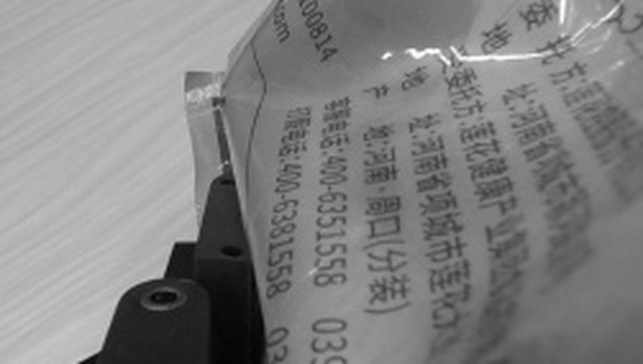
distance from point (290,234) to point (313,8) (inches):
2.0
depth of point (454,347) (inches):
2.6
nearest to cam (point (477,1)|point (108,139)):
point (477,1)
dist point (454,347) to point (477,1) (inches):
2.6
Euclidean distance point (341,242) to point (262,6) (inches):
10.9
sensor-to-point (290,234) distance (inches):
3.3
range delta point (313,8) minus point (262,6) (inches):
-8.6
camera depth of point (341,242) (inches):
3.2
